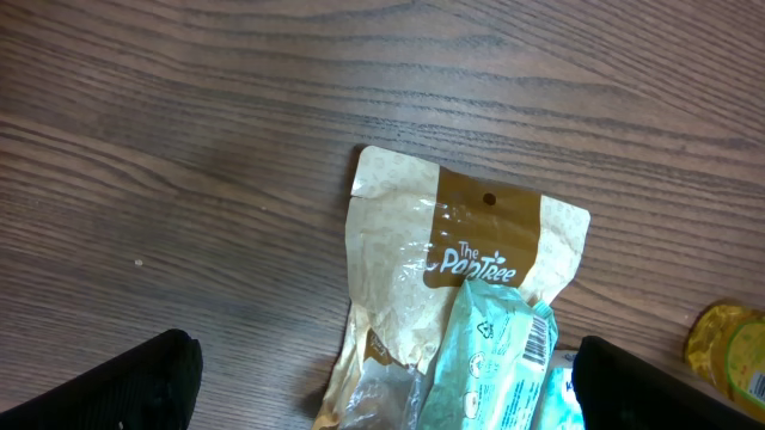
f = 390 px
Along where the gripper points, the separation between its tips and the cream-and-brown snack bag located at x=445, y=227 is 4.2 inches.
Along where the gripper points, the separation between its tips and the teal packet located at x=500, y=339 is 3.2 inches.
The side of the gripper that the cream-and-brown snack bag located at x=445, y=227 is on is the right.
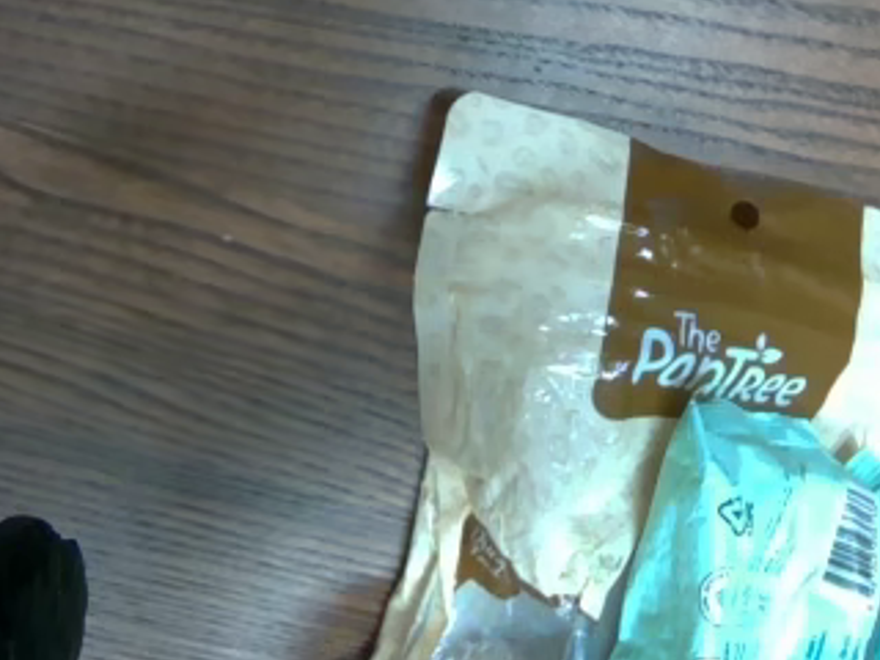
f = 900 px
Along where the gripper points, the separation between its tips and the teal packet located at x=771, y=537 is 3.2 inches.
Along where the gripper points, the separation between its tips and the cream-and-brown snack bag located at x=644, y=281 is 4.2 inches.
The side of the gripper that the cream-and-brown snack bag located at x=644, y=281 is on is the right.
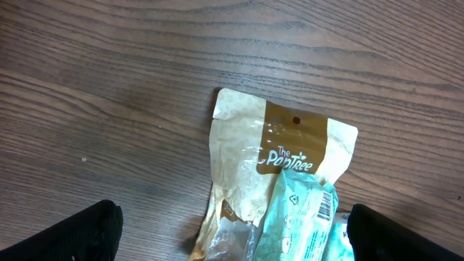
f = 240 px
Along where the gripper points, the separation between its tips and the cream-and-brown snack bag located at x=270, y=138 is 4.2 inches.
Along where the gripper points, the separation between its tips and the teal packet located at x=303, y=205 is 3.2 inches.
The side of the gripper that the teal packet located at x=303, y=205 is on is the right.
